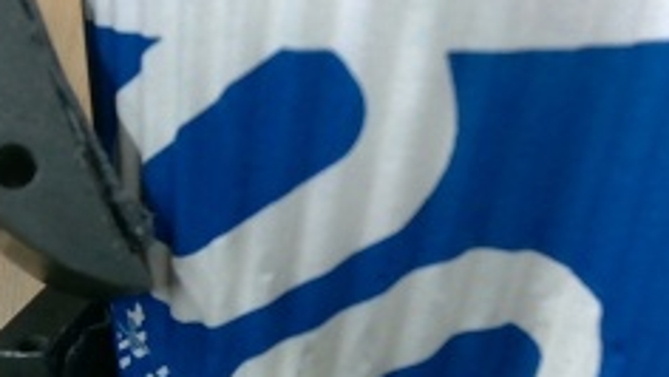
How far off is pixel (x=92, y=310) from whoever took this picture, in m? Tell me briefly.
0.073 m.
Give me the range from the camera to pixel (x=194, y=140). (Unit: m) Tell me briefly.
It's roughly 0.051 m from the lens.
How far from the camera would you say pixel (x=15, y=369) is, in m? Tell me briefly.
Looks like 0.062 m.
Determine whether pixel (x=503, y=259) is positioned at a distance of less than 0.1 m from the camera. (yes/no)
yes
